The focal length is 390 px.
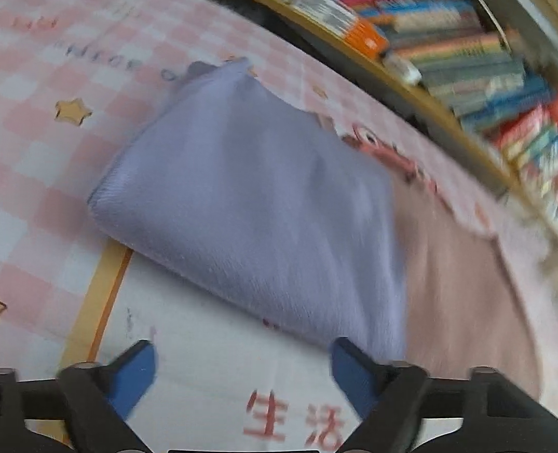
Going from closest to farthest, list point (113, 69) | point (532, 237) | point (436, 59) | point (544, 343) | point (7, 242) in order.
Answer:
point (7, 242) → point (113, 69) → point (544, 343) → point (436, 59) → point (532, 237)

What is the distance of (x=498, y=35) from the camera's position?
0.51 m

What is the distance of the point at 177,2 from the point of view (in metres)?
0.39

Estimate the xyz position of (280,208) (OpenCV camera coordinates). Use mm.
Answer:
(1, -9, 209)

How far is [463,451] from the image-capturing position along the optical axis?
0.184 ft

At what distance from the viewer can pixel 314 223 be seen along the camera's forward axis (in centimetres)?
22.0

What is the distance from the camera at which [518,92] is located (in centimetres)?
57.0

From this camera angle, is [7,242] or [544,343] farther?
[544,343]

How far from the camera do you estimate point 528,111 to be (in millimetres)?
586

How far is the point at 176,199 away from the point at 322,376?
0.12 m

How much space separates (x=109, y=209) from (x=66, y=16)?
245 millimetres

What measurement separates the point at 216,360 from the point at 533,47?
0.77 meters

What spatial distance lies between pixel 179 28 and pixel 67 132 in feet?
0.70

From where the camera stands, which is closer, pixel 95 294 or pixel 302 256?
pixel 95 294

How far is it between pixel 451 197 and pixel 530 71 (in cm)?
35.7

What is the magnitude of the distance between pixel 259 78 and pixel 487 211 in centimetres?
40.9

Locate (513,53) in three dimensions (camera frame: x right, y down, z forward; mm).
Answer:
(410, -303, 535)

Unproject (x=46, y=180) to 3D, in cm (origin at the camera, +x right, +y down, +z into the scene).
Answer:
(-12.0, -2.6, 17.6)

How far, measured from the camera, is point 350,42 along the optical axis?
508mm

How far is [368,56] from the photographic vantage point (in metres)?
0.52

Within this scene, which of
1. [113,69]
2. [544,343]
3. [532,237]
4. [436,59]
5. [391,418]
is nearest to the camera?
[391,418]

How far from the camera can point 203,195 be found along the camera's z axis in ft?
0.60

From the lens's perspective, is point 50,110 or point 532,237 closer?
point 50,110
